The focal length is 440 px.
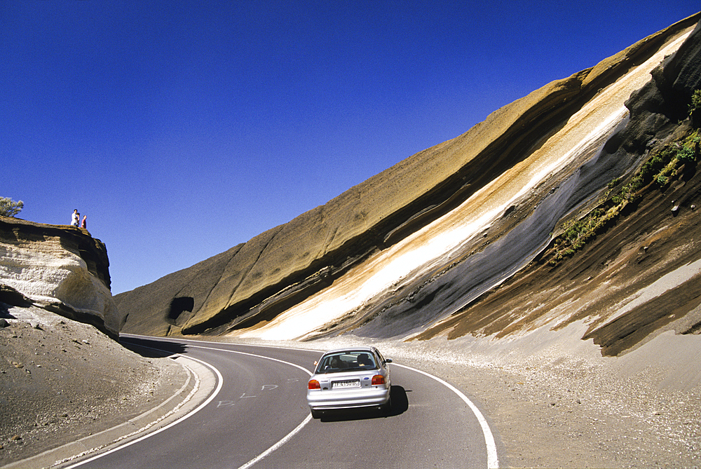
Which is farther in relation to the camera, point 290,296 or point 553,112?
point 290,296

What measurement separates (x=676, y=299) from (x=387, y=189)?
29.2 meters

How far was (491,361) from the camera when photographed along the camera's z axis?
1548cm

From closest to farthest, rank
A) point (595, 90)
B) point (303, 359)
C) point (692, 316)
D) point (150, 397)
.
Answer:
point (692, 316)
point (150, 397)
point (303, 359)
point (595, 90)

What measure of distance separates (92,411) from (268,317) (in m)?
30.5

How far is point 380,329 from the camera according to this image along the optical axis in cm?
2722

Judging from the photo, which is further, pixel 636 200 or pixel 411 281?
pixel 411 281

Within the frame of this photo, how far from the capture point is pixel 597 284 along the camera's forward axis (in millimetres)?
14523

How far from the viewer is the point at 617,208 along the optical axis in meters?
16.3

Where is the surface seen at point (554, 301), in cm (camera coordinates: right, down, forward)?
(753, 248, 1628)

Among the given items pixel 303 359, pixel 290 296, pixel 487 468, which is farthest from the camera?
pixel 290 296

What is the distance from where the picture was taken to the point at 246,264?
49.7 meters

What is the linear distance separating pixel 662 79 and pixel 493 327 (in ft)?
37.4

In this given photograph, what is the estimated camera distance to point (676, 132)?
16047mm

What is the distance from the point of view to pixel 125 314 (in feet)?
202

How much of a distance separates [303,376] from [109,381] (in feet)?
19.0

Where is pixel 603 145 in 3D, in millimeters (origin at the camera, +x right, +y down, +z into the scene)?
(11155, -3930, 19516)

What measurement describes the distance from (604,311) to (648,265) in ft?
5.87

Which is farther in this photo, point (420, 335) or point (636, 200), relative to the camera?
point (420, 335)

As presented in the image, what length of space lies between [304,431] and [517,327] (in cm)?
1175

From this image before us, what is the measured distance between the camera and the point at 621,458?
5.10 m

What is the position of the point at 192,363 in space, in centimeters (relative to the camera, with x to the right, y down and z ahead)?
(-774, 632, 2166)

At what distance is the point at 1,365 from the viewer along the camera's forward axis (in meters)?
9.70
